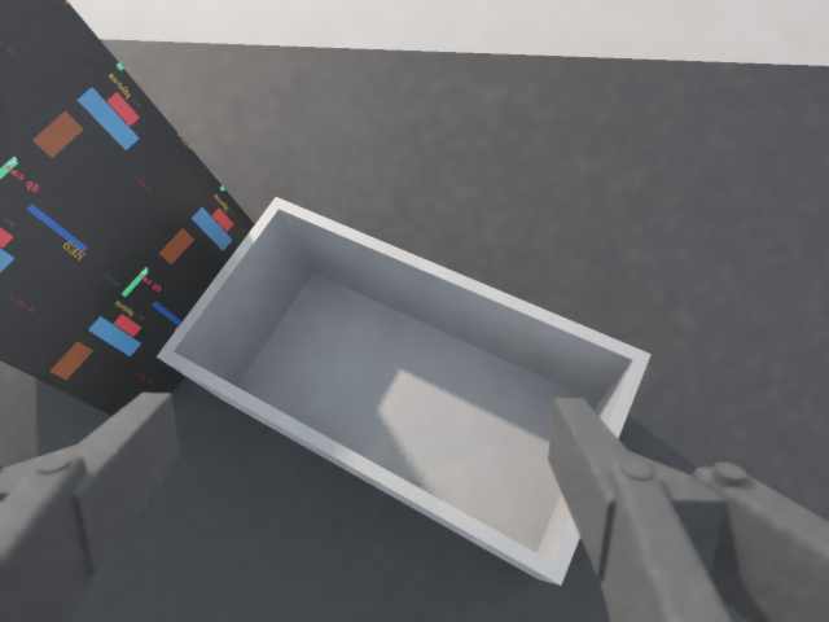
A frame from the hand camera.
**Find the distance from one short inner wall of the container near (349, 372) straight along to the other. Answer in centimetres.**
19.1

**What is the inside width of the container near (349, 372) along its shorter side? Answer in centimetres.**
9.0

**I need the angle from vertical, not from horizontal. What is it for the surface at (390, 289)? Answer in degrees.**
0

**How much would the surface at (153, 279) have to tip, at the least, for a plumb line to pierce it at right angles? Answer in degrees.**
74

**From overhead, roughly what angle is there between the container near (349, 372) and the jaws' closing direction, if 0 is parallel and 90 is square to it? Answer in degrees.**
28

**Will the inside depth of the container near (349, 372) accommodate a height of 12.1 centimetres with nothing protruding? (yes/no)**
no

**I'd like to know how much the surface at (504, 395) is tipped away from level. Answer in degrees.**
0

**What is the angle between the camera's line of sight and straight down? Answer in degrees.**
25

